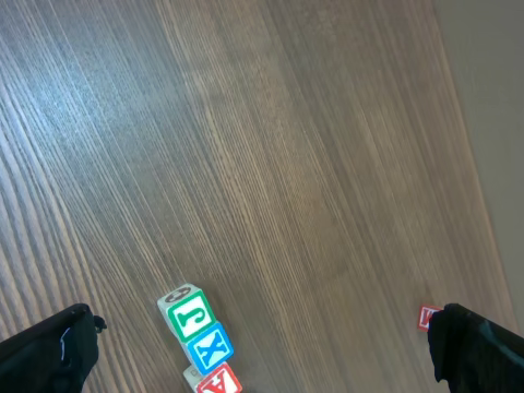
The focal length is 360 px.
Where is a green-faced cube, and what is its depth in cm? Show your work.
Location: (185, 307)
Endpoints: (167, 323), (206, 301)
Apparent span = √((206 - 167)² + (323 - 301)²) = 45 px
Actual span ≈ 3.2 cm
Distance from the camera = focal length × actual span / apparent span = 360 × 3.2 / 45 = 25.6 cm
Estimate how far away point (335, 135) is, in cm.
37.7
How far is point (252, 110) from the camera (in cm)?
32.8
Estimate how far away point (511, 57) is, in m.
0.425
